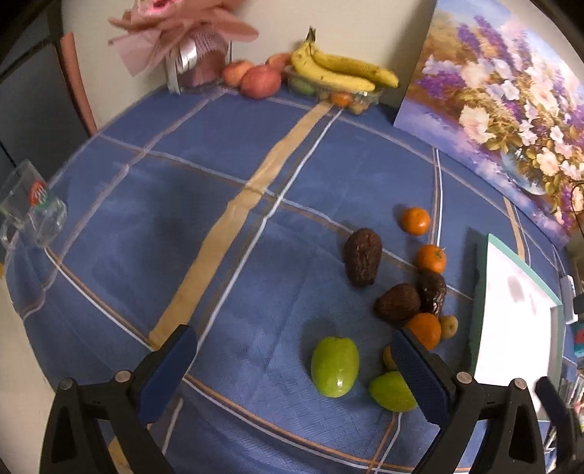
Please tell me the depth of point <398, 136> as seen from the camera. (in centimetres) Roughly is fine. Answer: Roughly 36 cm from the viewpoint.
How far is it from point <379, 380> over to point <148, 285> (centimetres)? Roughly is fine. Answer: Just about 22 cm.
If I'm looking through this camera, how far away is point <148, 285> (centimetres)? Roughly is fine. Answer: 19 cm or so.
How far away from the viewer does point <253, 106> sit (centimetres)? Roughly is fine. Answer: Around 36 cm.
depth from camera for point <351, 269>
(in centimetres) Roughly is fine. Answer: 21 cm.
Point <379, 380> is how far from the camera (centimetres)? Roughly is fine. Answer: The camera is 15 cm from point <379, 380>.
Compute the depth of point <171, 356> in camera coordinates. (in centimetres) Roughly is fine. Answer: The camera is 7 cm from point <171, 356>.
